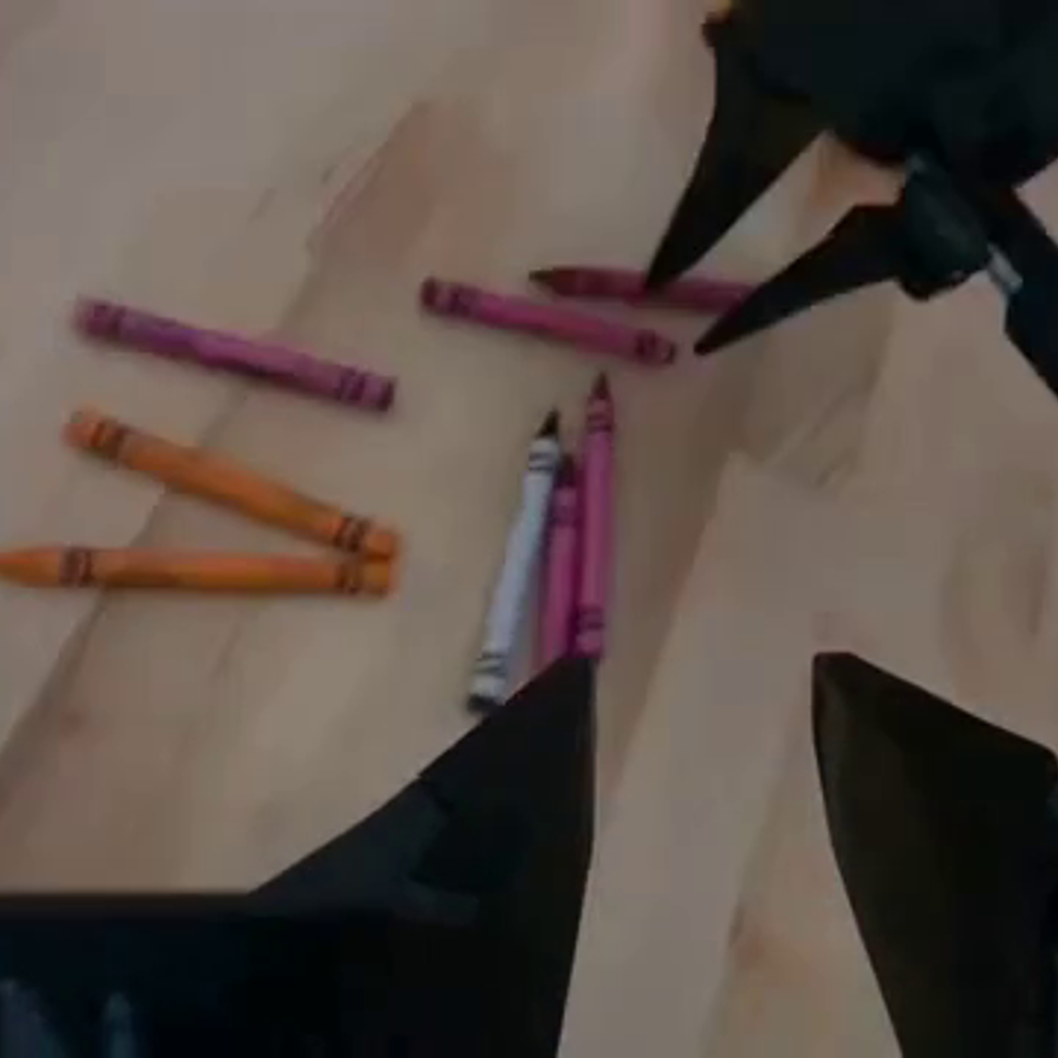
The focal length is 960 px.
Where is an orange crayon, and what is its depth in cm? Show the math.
Pixel: (189, 468)
Edge pixels: (70, 423), (399, 550)
Size in pixels = sqrt((399 - 70)^2 + (550 - 423)^2) = 353 px
Actual size ≈ 8.4 cm
Depth = focal length * actual size / size in pixels = 960 * 8.4 / 353 = 22.8 cm
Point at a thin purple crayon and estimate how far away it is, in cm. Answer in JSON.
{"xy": [606, 283], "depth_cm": 30.8}
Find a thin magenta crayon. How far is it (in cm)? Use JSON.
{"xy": [601, 412], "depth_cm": 28.9}
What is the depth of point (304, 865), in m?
0.06
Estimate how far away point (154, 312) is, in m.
0.25
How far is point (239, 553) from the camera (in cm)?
23.8
